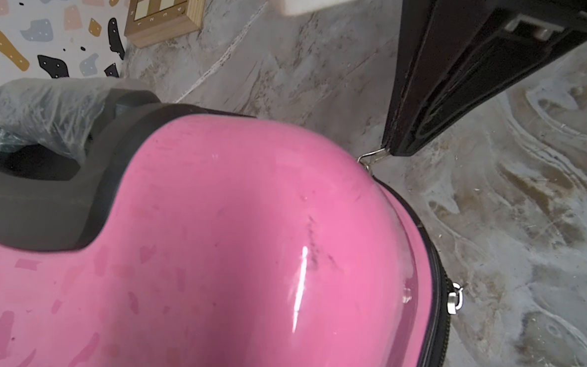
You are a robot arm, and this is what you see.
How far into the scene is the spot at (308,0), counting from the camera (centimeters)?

9.3

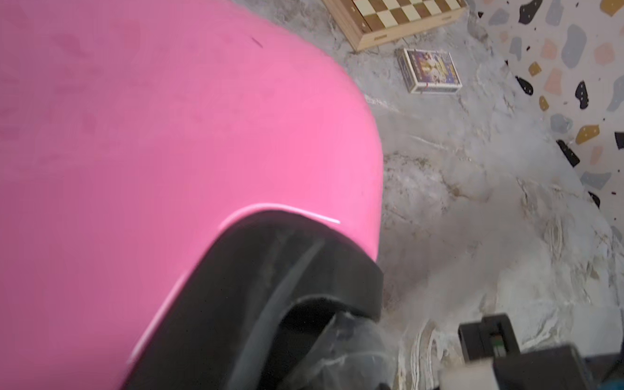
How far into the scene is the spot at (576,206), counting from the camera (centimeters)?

47.7

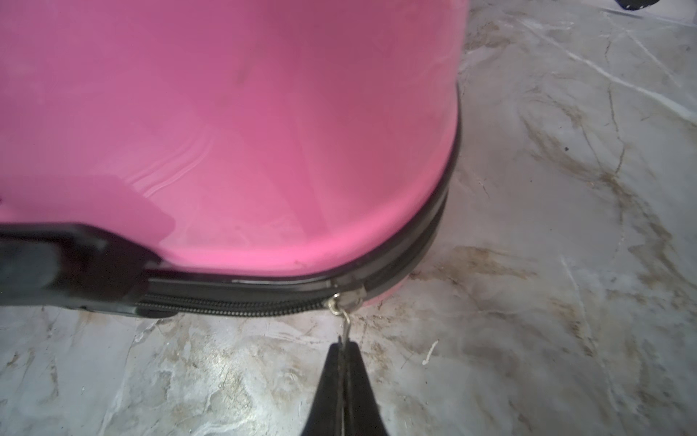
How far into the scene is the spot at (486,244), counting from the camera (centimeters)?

19.6

